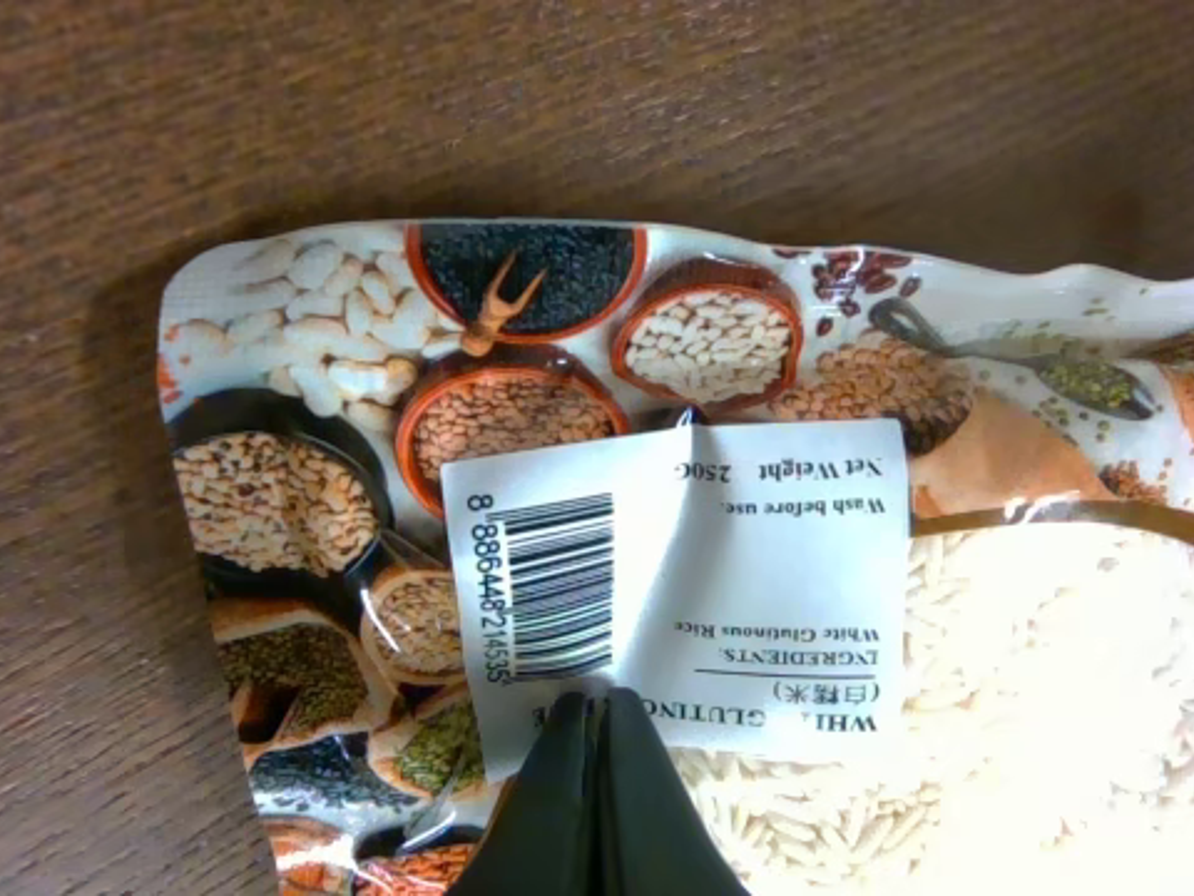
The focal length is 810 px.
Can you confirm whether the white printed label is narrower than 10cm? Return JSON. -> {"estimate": true}
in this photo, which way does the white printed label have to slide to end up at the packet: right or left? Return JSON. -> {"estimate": "right"}
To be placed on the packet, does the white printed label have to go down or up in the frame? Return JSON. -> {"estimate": "up"}
